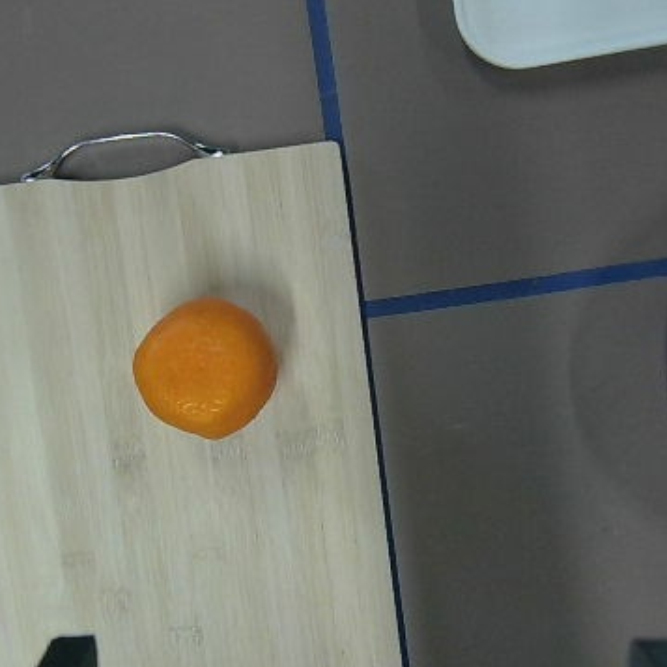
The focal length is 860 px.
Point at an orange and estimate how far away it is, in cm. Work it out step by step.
Position in the image: (204, 365)
Opposite edges: (159, 416), (257, 318)
Span in pixels = √((257 − 159)² + (416 − 318)²) = 139 px
Physical span ≈ 7.1 cm
Distance from the camera = focal length × physical span / span in pixels = 860 × 7.1 / 139 = 43.9 cm
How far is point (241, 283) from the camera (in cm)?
48.5
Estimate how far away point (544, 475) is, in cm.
50.2
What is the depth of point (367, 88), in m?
0.477
